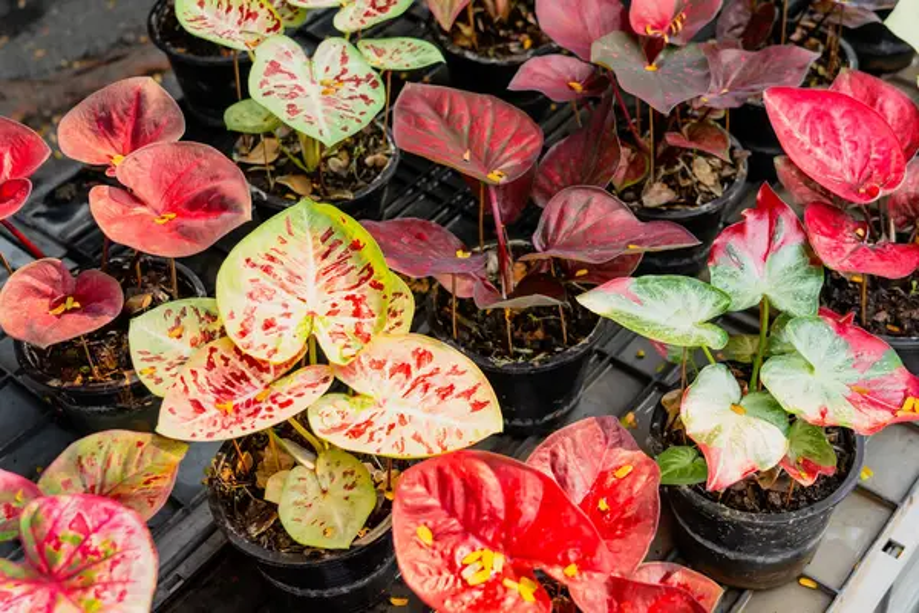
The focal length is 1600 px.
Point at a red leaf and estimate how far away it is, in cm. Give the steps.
Location: (601, 229)
Opposite edges: (539, 224), (694, 236)
Size in the image = √((694 − 539)² + (236 − 224)²) = 155 px
Real size ≈ 12.5 cm
Depth = focal length × real size ÷ size in the image = 1600 × 12.5 ÷ 155 = 129.0 cm
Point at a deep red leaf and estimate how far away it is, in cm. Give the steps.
Location: (837, 141)
Opposite edges: (766, 91), (898, 184)
Size in the image = √((898 − 766)² + (184 − 91)²) = 161 px
Real size ≈ 13.0 cm
Depth = focal length × real size ÷ size in the image = 1600 × 13.0 ÷ 161 = 129.2 cm
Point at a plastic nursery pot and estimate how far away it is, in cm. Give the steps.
Location: (751, 532)
Opposite edges: (674, 527), (826, 529)
Size in the image = √((826 − 674)² + (529 − 527)²) = 152 px
Real size ≈ 12.4 cm
Depth = focal length × real size ÷ size in the image = 1600 × 12.4 ÷ 152 = 130.5 cm
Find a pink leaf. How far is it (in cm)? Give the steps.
Location: (173, 199)
Opposite edges: (92, 212), (247, 189)
Size in the image = √((247 − 92)² + (212 − 189)²) = 157 px
Real size ≈ 12.0 cm
Depth = focal length × real size ÷ size in the image = 1600 × 12.0 ÷ 157 = 122.3 cm
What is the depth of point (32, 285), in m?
1.329
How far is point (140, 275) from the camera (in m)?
1.448
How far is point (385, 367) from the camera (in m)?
1.153
